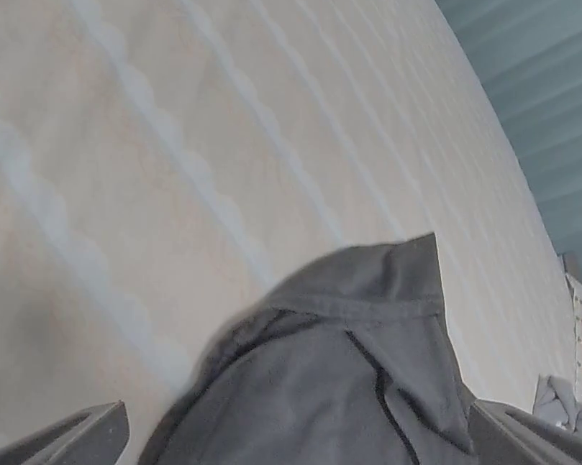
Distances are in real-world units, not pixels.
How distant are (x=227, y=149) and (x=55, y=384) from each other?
150 mm

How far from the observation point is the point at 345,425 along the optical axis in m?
0.21

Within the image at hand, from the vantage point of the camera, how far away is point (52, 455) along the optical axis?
61 millimetres

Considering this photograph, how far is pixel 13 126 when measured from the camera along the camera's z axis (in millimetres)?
132

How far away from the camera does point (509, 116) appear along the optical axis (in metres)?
1.28

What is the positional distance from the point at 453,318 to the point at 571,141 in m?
1.32

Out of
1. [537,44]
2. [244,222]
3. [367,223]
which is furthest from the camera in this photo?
[537,44]

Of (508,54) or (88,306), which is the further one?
(508,54)

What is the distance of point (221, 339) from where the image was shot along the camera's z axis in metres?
0.18

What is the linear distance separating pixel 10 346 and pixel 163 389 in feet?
0.21

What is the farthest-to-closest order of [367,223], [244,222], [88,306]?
[367,223], [244,222], [88,306]

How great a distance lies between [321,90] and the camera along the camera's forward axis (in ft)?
1.00

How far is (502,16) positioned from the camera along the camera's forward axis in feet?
3.58

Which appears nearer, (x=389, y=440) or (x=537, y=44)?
(x=389, y=440)

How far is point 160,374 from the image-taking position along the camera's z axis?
5.96 inches

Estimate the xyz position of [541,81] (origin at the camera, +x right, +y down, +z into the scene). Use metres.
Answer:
(0.917, -0.553, 1.150)

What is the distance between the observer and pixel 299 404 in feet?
0.62

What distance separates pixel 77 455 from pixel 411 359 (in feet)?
0.79

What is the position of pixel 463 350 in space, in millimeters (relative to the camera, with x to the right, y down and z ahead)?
(184, 126, 367)

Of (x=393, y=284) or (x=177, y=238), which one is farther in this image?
(x=393, y=284)

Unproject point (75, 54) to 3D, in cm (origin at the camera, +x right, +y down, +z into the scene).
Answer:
(-10.7, -8.8, 15.8)

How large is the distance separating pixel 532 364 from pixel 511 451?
649mm

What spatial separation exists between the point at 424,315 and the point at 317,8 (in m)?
0.32
